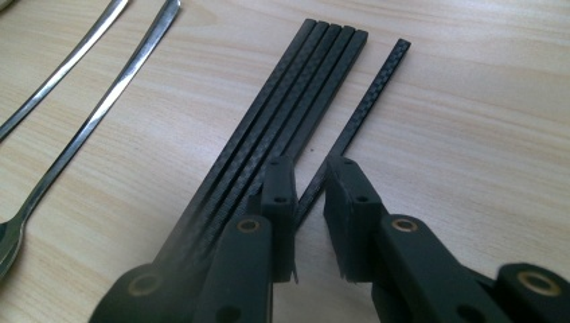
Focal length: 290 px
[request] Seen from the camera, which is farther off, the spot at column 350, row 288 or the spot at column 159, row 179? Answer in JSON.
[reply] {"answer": "spot at column 159, row 179"}
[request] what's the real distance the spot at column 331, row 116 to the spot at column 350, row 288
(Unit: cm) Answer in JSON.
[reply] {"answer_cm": 6.8}
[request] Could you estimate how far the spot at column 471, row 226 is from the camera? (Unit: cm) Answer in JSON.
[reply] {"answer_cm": 10.2}
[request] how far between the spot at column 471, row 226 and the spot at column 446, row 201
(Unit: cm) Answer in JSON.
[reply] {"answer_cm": 1.1}
